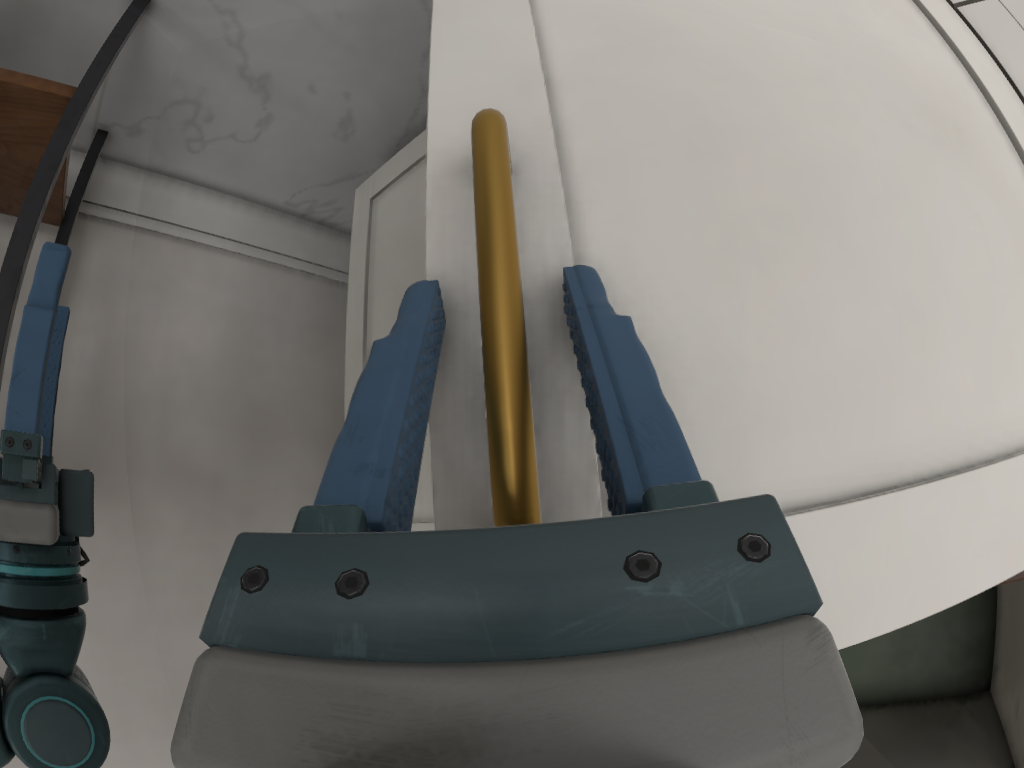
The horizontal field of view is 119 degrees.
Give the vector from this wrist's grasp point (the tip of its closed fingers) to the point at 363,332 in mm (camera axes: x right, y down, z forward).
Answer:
(-224, -49, 567)

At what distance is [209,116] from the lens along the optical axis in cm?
68.9

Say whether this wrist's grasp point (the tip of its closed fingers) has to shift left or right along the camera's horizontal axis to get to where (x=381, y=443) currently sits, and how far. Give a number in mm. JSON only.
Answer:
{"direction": "left", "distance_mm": 23}

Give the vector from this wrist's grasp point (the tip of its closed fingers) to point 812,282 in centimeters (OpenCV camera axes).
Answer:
(12.5, -1.1, 0.7)

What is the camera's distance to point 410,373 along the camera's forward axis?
4.57 inches

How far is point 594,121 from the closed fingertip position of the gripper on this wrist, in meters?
0.10

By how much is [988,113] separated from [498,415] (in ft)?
1.32

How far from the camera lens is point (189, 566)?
729 millimetres

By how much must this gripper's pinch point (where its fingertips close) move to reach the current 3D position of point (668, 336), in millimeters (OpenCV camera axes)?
(60, 13, 7)

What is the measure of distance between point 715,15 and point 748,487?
0.26 meters

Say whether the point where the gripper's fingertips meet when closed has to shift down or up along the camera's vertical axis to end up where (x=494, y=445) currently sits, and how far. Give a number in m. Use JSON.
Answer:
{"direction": "down", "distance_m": 0.045}

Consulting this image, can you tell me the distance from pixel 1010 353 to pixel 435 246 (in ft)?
0.92

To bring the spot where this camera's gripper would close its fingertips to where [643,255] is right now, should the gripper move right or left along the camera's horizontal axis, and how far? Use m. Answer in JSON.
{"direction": "right", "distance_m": 0.053}

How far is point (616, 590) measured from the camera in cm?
5.4

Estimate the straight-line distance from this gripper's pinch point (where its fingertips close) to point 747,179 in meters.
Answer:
0.12

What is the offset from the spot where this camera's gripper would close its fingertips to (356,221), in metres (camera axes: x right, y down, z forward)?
(-0.271, -0.256, 0.645)

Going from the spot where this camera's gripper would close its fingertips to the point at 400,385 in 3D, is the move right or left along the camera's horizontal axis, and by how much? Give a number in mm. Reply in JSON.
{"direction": "left", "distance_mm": 23}

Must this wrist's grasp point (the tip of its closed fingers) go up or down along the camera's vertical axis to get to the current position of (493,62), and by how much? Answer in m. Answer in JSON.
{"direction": "up", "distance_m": 0.125}

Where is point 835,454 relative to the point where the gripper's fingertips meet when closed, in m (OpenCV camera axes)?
(0.124, 0.057, -0.009)

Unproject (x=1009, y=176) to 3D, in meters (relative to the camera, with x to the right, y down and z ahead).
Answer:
(0.320, -0.133, 0.181)
